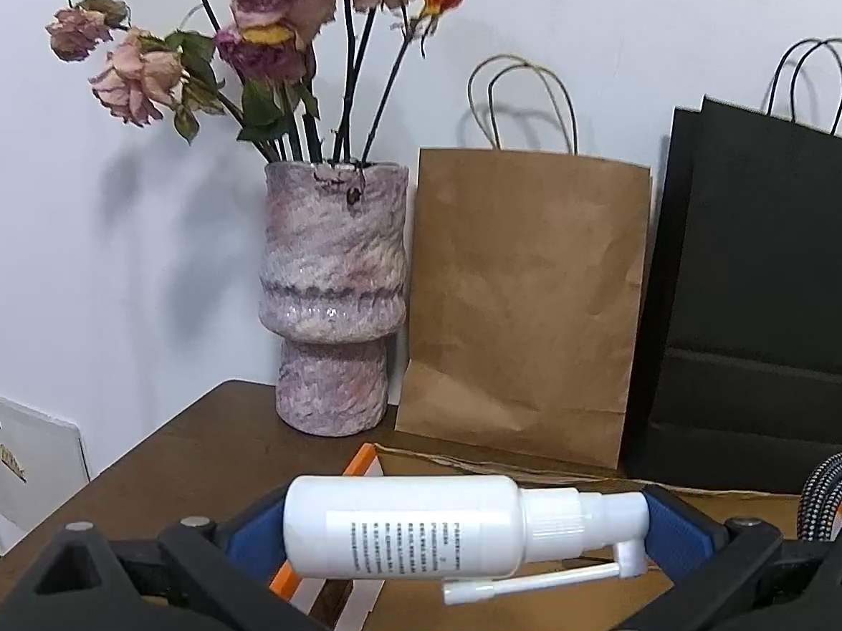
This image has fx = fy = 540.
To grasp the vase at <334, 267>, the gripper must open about 0.12 m.
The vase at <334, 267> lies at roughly 0.40 m from the camera.
